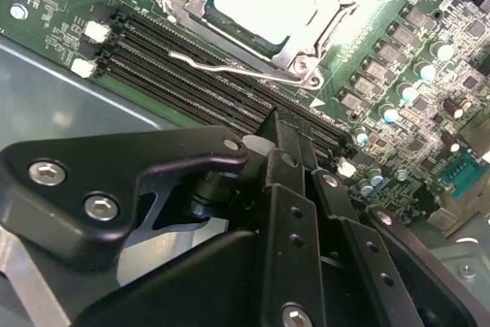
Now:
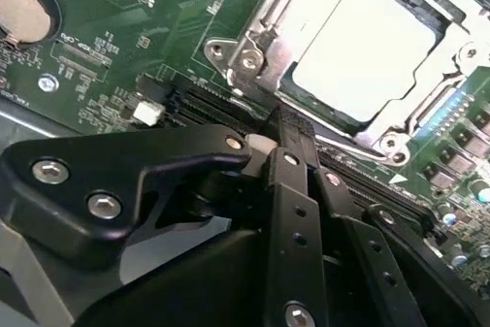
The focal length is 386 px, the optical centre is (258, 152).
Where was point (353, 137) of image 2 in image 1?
[271, 60]
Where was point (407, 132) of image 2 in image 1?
[316, 56]
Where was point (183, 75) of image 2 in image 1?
[129, 5]
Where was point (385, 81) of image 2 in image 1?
[291, 9]
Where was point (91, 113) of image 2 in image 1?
[55, 39]
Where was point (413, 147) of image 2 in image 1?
[325, 71]
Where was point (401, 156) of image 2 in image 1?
[316, 81]
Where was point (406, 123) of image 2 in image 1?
[314, 48]
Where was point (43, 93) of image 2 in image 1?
[15, 21]
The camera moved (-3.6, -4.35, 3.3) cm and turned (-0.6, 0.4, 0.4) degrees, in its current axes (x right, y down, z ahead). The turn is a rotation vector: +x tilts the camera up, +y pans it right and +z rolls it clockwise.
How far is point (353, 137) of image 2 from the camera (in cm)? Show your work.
Same point in image 1: (271, 60)
Lens distortion: small
Corrected for the turn = (271, 60) rotated by (0.6, -0.4, -0.4) degrees = (268, 56)
Parallax in x = 268 − 353 = -85 px
Pixels from centre = 268 − 258 = 10 px
Depth = (focal length × move right − pixels from centre × move ahead) / parallax = (386 × (-3.6) − 10 × 3.3) / (-85) = (-1389.6 − 33) / (-85) = -1422.6 / (-85) = 16.7 cm
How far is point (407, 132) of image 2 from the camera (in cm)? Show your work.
Same point in image 1: (316, 56)
Lens distortion: small
Corrected for the turn = (316, 56) rotated by (0.6, -0.4, -0.4) degrees = (313, 51)
Parallax in x = 313 − 407 = -94 px
Pixels from centre = 313 − 258 = 55 px
Depth = (focal length × move right − pixels from centre × move ahead) / parallax = (386 × (-3.6) − 55 × 3.3) / (-94) = (-1389.6 − 181.5) / (-94) = -1571.1 / (-94) = 16.7 cm
